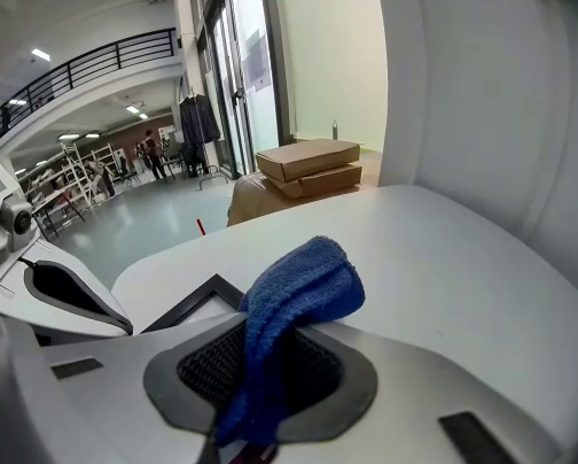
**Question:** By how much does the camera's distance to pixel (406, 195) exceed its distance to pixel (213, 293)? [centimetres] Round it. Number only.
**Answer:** 17

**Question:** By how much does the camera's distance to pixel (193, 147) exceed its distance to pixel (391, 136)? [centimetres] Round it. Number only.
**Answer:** 199

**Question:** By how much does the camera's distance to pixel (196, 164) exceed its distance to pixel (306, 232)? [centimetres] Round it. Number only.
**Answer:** 261

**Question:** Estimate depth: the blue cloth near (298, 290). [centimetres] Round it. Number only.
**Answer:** 9

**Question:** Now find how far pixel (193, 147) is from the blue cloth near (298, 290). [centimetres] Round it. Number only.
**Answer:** 306

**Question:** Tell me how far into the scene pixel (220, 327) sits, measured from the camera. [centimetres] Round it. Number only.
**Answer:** 8

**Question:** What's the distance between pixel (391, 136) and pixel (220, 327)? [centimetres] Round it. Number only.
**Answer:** 48

